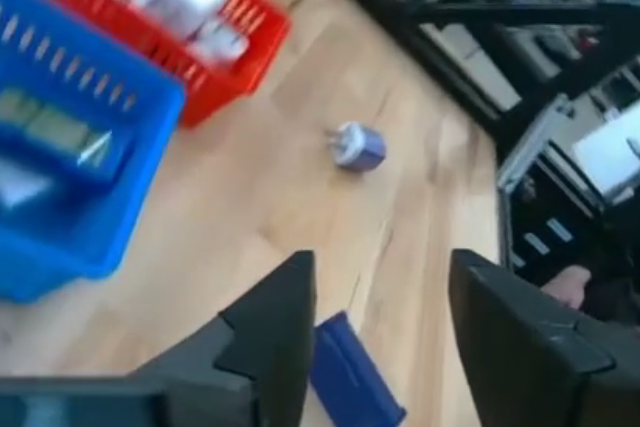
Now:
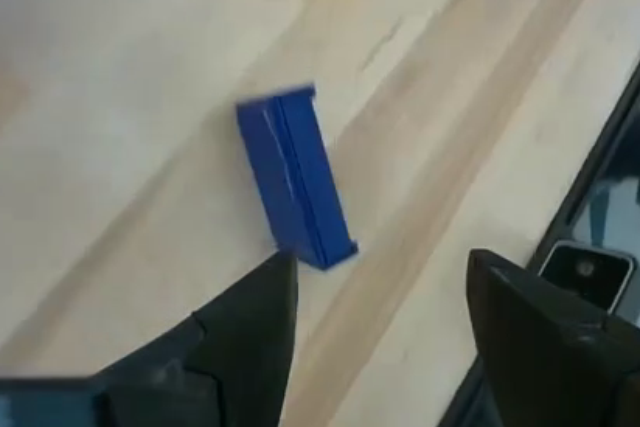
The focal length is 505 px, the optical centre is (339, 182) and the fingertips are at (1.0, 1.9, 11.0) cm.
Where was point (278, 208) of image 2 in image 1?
[342, 406]
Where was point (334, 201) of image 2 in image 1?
[380, 380]
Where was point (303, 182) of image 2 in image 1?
[360, 372]
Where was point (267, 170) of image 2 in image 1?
[329, 383]
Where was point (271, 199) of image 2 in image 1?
[333, 404]
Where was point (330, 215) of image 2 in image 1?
[382, 391]
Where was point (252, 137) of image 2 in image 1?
[313, 361]
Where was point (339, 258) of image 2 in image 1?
[397, 418]
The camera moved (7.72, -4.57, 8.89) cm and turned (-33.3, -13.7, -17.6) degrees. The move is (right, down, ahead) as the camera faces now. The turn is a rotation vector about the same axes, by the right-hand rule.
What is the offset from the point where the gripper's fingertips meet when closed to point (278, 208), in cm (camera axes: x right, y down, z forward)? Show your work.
Match in image 1: (342, 406)
Lens distortion: small
With the camera's turn undone = (342, 406) rotated by (33.3, 13.7, 17.6) degrees = (441, 113)
Shift in x = 441 - 278 = 163 px
Pixels from centre = 441 - 339 = 102 px
Depth = (focal length * move right - pixels from centre * move ahead) / shift = (505 * 7.72 - 102 * 8.89) / 163 = (3898.6 - 906.78) / 163 = 2991.82 / 163 = 18.4 cm
Right of the camera = (x - centre x) * depth / focal length = (278 - 339) * 18.4 / 505 = -2.2 cm
Down from the camera = (y - centre y) * depth / focal length = (208 - 182) * 18.4 / 505 = 0.9 cm
From the fingertips = (right, down, depth) - fingertips = (-2.2, 0.9, 18.4) - (1.0, 1.9, 11.0) = (-3.2, -1.0, 7.4) cm
Between the fingers? no
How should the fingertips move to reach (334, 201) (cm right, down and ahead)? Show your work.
Match in image 1: (380, 380)
Lens distortion: small
With the camera's turn undone = (380, 380) rotated by (33.3, 13.7, 17.6) degrees = (485, 103)
Shift in x = 485 - 334 = 151 px
Pixels from centre = 485 - 339 = 146 px
Depth = (focal length * move right - pixels from centre * move ahead) / shift = (505 * 7.72 - 146 * 8.89) / 151 = (3898.6 - 1297.94) / 151 = 2600.66 / 151 = 17.2 cm
Right of the camera = (x - centre x) * depth / focal length = (334 - 339) * 17.2 / 505 = -0.2 cm
Down from the camera = (y - centre y) * depth / focal length = (201 - 182) * 17.2 / 505 = 0.6 cm
From the fingertips = (right, down, depth) - fingertips = (-0.2, 0.6, 17.2) - (1.0, 1.9, 11.0) = (-1.2, -1.3, 6.2) cm
Between the fingers? no
